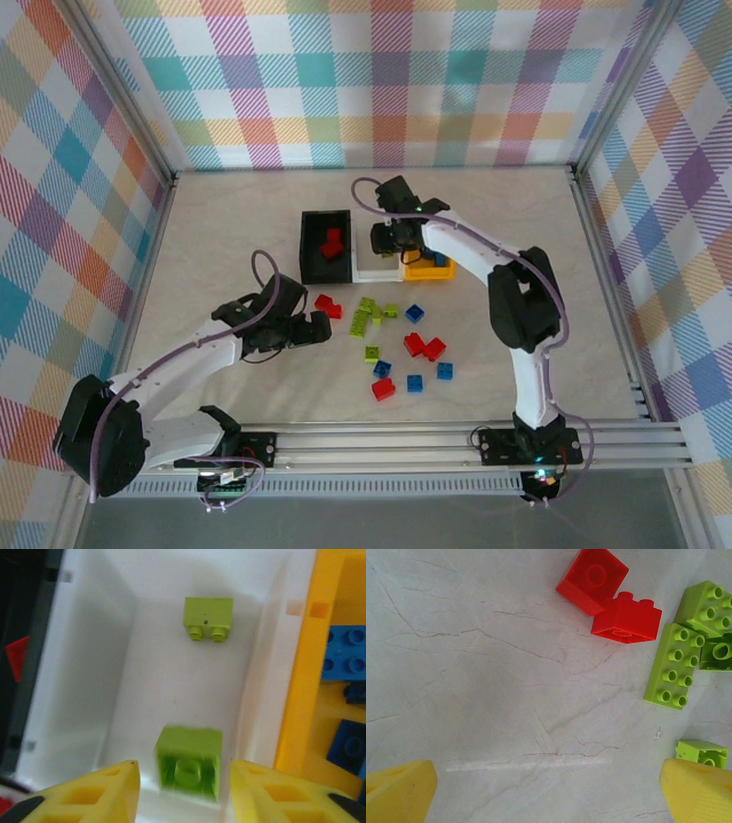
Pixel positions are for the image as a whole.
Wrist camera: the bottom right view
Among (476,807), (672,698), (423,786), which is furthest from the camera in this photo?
(672,698)

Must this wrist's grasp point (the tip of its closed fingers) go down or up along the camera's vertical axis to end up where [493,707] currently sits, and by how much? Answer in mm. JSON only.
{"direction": "up", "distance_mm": 21}

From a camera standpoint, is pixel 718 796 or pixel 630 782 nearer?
pixel 718 796

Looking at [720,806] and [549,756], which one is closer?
[720,806]

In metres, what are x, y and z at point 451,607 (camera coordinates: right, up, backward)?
(-0.058, 0.049, -0.137)

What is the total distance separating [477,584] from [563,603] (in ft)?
0.188

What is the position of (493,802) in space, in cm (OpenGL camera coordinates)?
(-3.7, -8.2, -15.7)

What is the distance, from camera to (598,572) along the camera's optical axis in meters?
0.136

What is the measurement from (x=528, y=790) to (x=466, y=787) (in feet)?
0.140

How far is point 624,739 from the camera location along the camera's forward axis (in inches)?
7.05

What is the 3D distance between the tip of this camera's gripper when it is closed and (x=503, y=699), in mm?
71

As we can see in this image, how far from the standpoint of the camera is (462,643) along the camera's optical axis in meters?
0.141

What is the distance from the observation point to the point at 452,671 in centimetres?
14.1

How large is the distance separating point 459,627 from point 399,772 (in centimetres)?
9.1

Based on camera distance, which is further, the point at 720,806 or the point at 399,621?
the point at 399,621

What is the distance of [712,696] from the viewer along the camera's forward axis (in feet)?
0.649

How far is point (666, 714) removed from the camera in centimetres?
18.7

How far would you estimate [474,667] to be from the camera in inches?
5.70

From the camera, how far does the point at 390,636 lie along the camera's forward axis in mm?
131

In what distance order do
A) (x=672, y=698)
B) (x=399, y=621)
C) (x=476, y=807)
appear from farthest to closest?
(x=672, y=698), (x=476, y=807), (x=399, y=621)

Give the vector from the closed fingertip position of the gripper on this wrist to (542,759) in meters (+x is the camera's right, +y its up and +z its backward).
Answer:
(-0.004, -0.018, -0.070)

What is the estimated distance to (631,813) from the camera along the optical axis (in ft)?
0.619

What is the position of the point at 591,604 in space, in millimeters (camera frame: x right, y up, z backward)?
(28, 52, -141)

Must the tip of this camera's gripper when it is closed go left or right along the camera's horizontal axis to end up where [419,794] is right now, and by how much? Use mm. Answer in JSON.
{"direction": "left", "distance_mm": 48}

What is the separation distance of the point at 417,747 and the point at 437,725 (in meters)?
0.018

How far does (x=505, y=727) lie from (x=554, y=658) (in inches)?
2.30

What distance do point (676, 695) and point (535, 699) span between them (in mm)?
110
